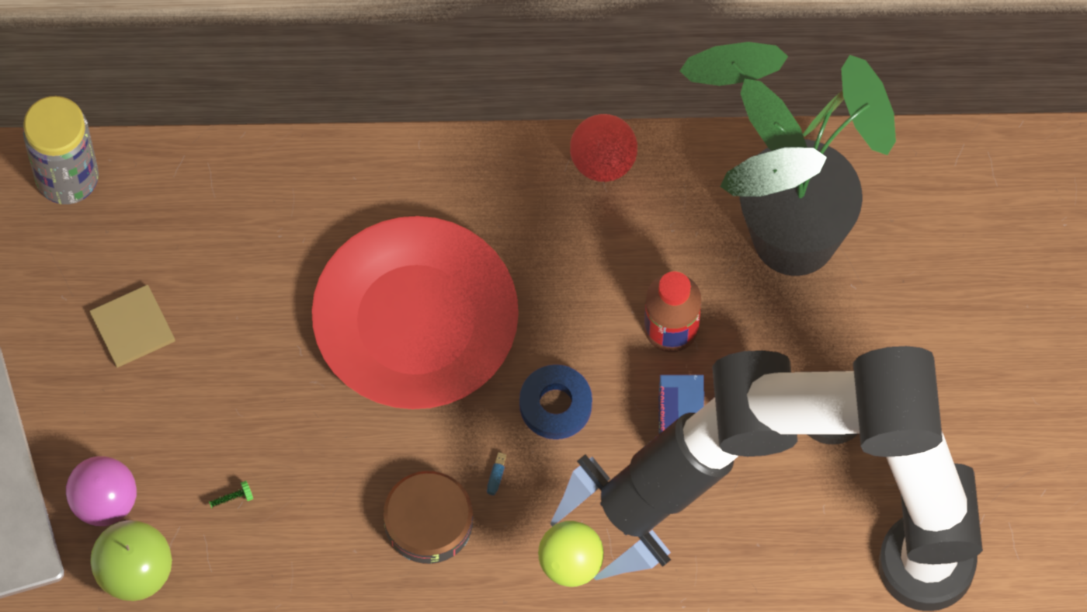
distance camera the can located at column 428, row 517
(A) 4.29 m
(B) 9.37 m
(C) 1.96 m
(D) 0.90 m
A
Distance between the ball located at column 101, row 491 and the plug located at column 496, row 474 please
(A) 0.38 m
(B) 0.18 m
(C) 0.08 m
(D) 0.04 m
A
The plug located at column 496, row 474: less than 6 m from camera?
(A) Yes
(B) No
A
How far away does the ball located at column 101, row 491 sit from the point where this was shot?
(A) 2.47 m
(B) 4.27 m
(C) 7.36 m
B
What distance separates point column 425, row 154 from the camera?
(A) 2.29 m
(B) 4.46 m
B
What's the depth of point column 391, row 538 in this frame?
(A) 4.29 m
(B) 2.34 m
A
